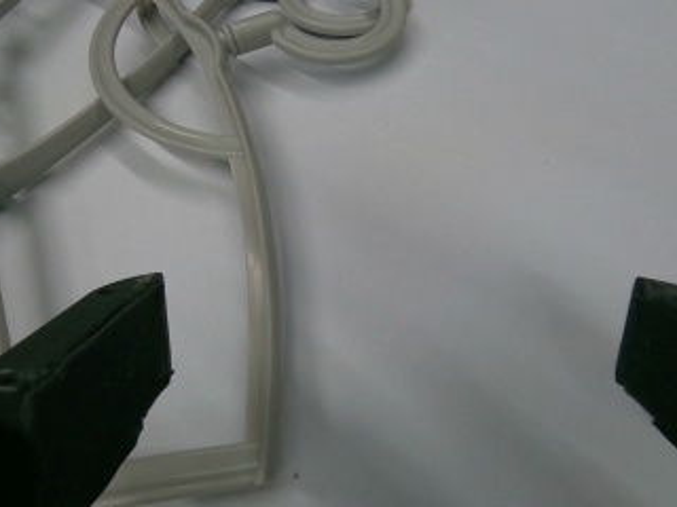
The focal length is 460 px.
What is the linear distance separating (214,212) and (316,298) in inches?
2.05

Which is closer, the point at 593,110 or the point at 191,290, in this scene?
the point at 191,290

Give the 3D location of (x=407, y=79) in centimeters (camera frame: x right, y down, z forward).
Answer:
(3.0, -7.5, 19.6)

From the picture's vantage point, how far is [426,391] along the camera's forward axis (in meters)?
0.126

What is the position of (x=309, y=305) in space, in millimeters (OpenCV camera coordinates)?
(-9, 16, 143)

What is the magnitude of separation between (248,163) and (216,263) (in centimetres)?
3.9

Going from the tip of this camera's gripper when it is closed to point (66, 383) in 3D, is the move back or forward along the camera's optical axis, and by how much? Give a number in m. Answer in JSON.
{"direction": "back", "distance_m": 0.052}

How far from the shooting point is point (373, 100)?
0.626 feet

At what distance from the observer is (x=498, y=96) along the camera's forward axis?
186 millimetres

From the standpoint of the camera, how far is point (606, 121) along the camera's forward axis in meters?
0.174

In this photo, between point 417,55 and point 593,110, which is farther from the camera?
point 417,55

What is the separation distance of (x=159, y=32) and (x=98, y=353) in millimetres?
194

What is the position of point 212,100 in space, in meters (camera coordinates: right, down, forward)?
(-0.054, -0.065, 0.197)

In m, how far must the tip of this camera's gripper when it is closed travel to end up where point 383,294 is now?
0.032

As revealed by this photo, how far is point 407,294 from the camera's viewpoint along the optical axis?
0.143 metres

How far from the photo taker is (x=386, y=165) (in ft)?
0.562

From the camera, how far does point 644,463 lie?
112mm

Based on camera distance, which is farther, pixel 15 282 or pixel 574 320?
pixel 15 282

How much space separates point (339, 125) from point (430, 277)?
0.077 m

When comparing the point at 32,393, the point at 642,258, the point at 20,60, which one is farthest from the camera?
the point at 20,60

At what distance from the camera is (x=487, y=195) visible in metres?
0.160

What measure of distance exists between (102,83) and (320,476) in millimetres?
165

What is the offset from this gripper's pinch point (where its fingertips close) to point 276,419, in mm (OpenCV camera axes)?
(-28, 39, 13)

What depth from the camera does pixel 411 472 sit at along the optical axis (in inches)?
4.56

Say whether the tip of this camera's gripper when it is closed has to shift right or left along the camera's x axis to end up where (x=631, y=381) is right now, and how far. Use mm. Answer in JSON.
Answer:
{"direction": "right", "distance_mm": 42}

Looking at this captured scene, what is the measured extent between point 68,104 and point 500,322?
0.202 m

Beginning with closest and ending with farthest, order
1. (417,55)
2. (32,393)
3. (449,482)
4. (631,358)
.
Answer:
(32,393)
(631,358)
(449,482)
(417,55)
